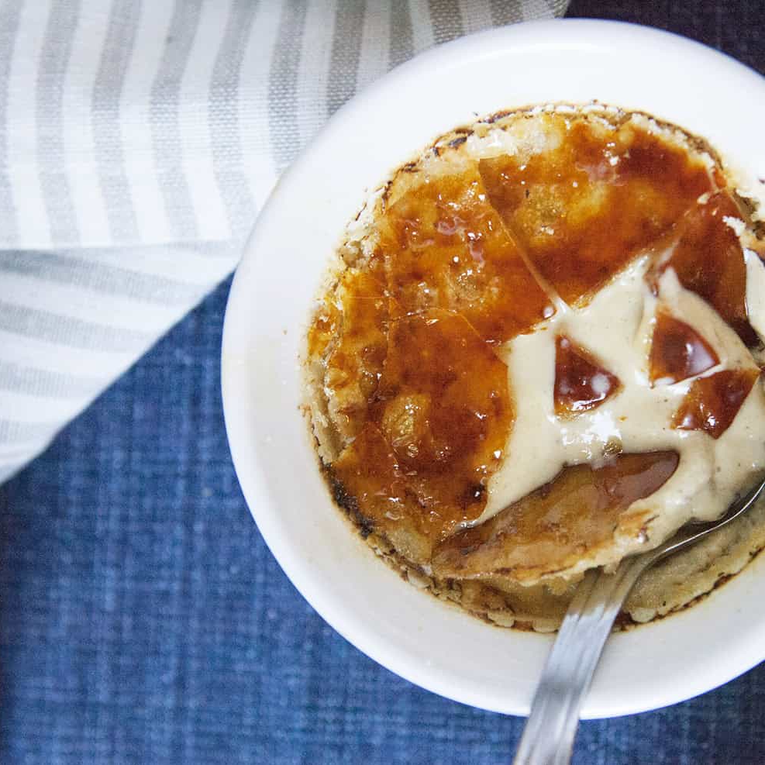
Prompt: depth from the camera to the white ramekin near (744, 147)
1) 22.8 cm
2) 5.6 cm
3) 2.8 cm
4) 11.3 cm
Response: 1

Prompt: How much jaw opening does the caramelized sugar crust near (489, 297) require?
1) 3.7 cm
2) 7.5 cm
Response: 2

